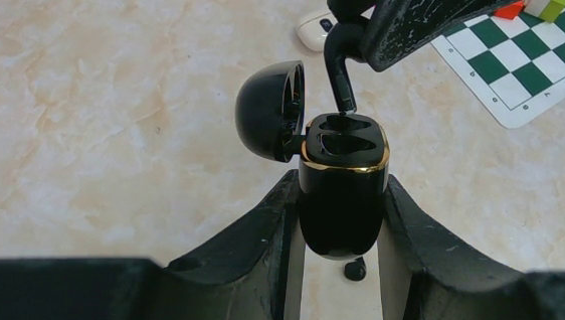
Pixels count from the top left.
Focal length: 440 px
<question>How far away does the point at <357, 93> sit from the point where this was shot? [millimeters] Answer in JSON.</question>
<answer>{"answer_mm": 438}</answer>
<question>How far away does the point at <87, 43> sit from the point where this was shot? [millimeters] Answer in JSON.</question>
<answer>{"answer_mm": 450}</answer>
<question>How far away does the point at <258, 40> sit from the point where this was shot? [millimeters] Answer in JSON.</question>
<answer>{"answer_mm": 462}</answer>
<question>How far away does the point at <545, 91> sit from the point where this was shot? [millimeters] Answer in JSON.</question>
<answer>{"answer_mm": 449}</answer>
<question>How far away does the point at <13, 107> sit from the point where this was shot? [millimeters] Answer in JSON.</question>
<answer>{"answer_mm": 417}</answer>
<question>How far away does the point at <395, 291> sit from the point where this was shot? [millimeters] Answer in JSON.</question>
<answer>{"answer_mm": 89}</answer>
